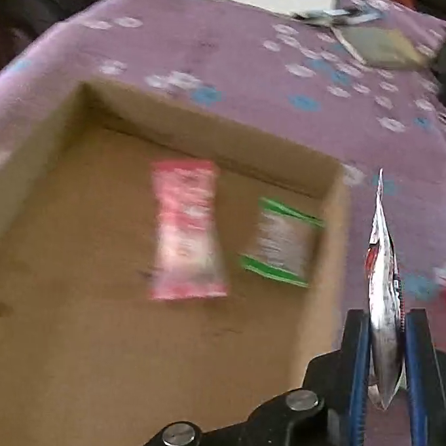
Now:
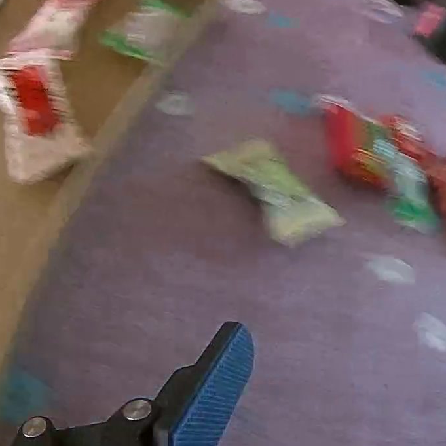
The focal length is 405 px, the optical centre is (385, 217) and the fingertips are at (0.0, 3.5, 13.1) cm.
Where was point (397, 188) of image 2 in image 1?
out of view
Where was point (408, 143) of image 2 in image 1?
out of view
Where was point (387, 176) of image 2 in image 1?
out of view
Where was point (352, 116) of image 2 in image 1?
out of view
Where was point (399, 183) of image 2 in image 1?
out of view
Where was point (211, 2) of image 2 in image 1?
[336, 199]
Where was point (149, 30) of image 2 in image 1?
[287, 248]
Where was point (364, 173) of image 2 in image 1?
out of view
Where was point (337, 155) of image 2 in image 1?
out of view
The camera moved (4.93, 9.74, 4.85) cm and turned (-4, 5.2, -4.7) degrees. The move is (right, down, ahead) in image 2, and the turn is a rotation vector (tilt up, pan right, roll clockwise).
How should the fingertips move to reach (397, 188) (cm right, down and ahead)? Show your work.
In image 1: out of view, so can't triangulate
Depth ≈ 22.2 cm
Right of the camera = (x - centre x) · depth / focal length = (397 - 385) · 22.2 / 405 = 0.7 cm
Down from the camera = (y - centre y) · depth / focal length = (188 - 217) · 22.2 / 405 = -1.6 cm
Offset = (right, down, depth) - fingertips = (0.7, -1.6, 22.2) - (0.0, 3.5, 13.1) = (0.7, -5.1, 9.1) cm
Between the fingers? no
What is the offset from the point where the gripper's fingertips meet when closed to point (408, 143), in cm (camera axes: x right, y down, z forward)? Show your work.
In image 1: out of view, so can't triangulate
Depth ≈ 25.0 cm
Right of the camera = (x - centre x) · depth / focal length = (408 - 385) · 25.0 / 405 = 1.4 cm
Down from the camera = (y - centre y) · depth / focal length = (143 - 217) · 25.0 / 405 = -4.6 cm
Offset = (right, down, depth) - fingertips = (1.4, -4.6, 25.0) - (0.0, 3.5, 13.1) = (1.4, -8.1, 11.9) cm
Between the fingers? no
